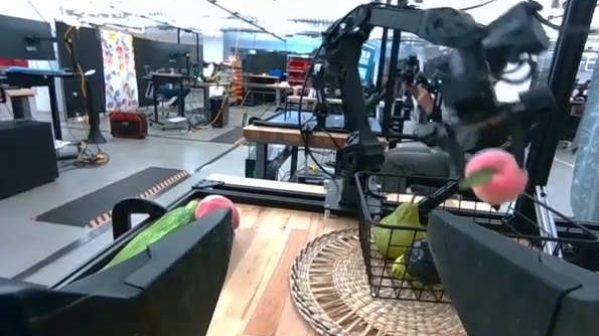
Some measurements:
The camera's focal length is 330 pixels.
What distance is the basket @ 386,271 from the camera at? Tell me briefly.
Looks like 1.6 ft.
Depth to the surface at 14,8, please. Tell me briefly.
Maybe 13.0 ft.
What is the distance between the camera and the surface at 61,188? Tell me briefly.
I'd say 9.6 ft.
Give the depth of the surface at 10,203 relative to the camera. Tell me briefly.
8.5 ft, roughly.
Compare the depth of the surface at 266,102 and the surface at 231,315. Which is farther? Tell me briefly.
The surface at 266,102 lies farther out.
